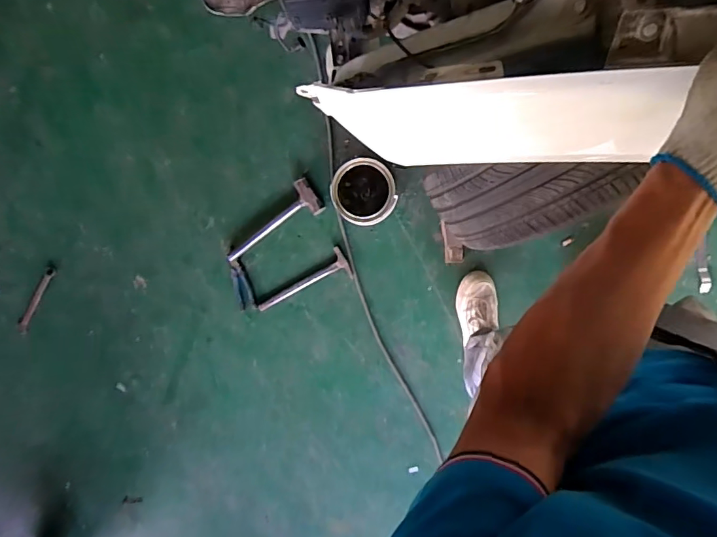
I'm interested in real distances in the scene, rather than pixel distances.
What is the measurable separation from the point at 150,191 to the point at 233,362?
58.2 centimetres

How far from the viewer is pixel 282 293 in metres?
1.367

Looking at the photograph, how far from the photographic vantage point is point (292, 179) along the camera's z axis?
1.364 m

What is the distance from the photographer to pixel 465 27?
20.86 inches

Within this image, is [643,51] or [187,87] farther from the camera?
[187,87]

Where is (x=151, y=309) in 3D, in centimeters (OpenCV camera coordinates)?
(-63.0, 12.7, 140.2)

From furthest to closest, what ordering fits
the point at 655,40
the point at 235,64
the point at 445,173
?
1. the point at 235,64
2. the point at 445,173
3. the point at 655,40

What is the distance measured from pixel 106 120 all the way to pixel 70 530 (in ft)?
4.139

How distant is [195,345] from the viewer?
141.8 cm

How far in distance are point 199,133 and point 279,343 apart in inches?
26.36

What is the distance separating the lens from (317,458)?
1417mm

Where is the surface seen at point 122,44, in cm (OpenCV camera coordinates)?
(-70.3, -66.7, 136.7)

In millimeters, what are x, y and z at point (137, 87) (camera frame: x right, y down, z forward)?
(-669, -550, 1396)

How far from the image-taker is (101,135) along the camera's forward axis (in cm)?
140.3

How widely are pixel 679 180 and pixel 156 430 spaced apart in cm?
148.4

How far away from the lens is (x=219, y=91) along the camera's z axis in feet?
4.321

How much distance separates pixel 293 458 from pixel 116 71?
1289 mm

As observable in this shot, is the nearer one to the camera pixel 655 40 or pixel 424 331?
pixel 655 40

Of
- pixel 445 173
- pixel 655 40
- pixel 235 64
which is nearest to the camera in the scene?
pixel 655 40

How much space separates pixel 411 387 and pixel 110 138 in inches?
46.57

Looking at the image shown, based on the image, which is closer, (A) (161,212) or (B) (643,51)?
(B) (643,51)

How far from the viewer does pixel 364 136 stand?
0.572 m

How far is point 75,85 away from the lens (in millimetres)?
1396
